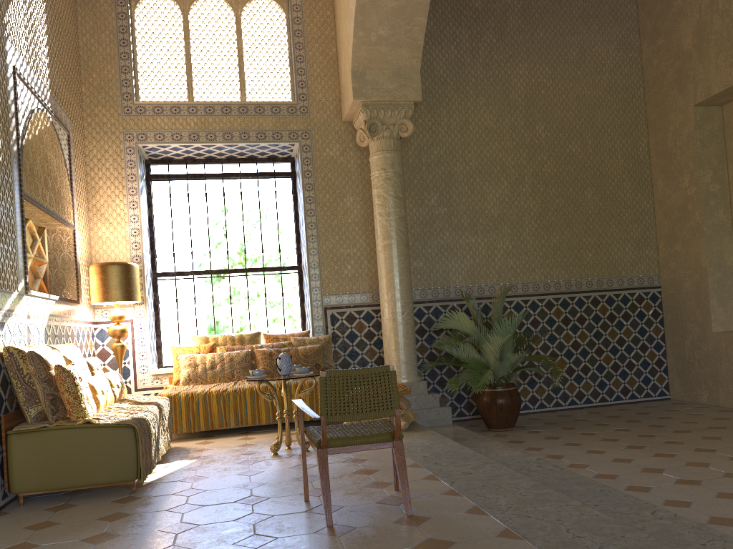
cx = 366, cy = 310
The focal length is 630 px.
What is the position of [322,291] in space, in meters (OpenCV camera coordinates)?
(-0.80, -0.34, 11.51)

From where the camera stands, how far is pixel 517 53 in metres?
12.5

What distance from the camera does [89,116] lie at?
10844 millimetres

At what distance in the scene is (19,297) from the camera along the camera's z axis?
707 centimetres

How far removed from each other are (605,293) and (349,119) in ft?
19.9

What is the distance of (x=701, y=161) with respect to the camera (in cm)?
1167

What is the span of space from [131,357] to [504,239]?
7167mm

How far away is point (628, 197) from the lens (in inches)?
505

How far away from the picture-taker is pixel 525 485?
5721mm

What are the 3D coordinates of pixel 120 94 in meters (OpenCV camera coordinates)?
(-4.25, -3.72, 10.96)

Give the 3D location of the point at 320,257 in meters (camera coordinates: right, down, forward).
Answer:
(-0.84, -0.95, 11.53)

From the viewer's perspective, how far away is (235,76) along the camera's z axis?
11628mm

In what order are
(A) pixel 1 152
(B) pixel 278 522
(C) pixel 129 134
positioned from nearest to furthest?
(B) pixel 278 522 < (A) pixel 1 152 < (C) pixel 129 134

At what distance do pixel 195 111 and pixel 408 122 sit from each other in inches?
148

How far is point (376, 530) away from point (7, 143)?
583cm

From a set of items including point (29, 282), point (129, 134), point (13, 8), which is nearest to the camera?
point (13, 8)

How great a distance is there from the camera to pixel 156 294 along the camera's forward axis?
1185cm

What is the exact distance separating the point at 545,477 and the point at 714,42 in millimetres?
8883

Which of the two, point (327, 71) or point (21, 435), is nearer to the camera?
point (21, 435)

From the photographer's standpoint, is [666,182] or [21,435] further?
[666,182]

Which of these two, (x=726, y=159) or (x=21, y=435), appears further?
(x=726, y=159)

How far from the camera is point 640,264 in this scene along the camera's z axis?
12817 millimetres

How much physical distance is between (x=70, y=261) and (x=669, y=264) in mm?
10918
